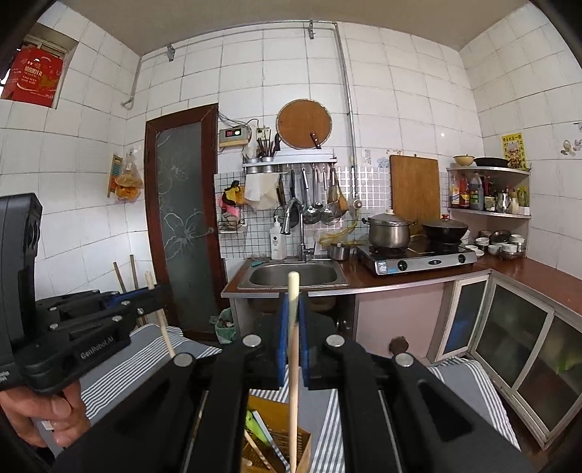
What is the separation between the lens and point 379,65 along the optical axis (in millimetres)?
1261

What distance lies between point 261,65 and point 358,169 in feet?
3.50

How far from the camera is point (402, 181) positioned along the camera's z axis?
1397 millimetres

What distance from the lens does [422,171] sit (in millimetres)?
1382

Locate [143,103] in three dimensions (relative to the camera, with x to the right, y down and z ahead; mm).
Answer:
(-1250, -1151, 1319)

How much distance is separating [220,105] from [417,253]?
1.61 meters

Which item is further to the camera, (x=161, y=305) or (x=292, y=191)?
(x=292, y=191)

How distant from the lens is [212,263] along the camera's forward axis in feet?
5.13

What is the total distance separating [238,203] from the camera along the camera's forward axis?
1320 millimetres

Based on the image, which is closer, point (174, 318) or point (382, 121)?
point (382, 121)

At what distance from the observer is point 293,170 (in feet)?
4.45

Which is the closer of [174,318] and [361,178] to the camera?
[361,178]

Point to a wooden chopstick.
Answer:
(293, 382)

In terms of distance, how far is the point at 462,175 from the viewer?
4.334ft

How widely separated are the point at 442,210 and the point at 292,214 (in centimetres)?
116.8

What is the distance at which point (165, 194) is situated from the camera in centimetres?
149.3

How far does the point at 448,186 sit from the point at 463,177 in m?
0.15

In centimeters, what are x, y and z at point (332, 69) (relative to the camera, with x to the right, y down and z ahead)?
(30.4, -125.3, 128.2)
